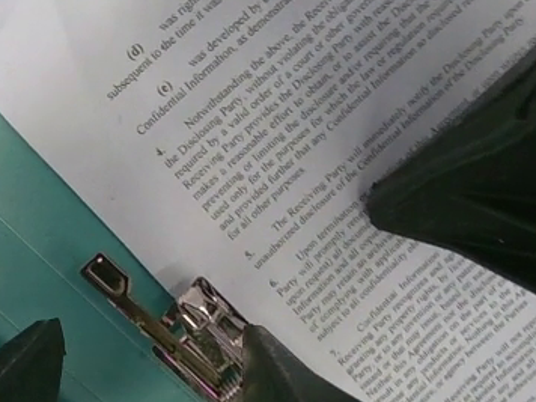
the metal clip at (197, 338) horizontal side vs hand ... right
